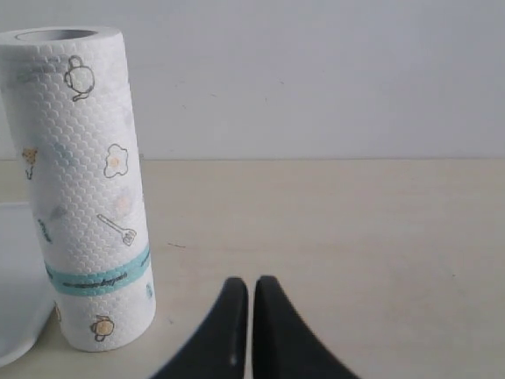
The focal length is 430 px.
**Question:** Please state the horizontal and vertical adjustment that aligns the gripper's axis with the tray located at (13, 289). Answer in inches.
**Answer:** It's 9 in to the left and 7 in down in the gripper's frame.

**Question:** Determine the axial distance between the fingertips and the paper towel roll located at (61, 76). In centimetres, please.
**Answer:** It's 17 cm.

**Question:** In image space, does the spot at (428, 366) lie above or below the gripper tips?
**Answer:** In the picture, the spot at (428, 366) is below the gripper tips.

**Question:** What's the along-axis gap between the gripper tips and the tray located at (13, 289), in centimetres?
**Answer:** 27 cm along the approach axis.

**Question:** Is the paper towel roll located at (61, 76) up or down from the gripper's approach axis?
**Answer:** It's up.

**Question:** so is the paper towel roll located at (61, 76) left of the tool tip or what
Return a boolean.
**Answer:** true

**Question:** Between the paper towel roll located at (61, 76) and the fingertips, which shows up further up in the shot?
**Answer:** In the shot, the paper towel roll located at (61, 76) appears further up.

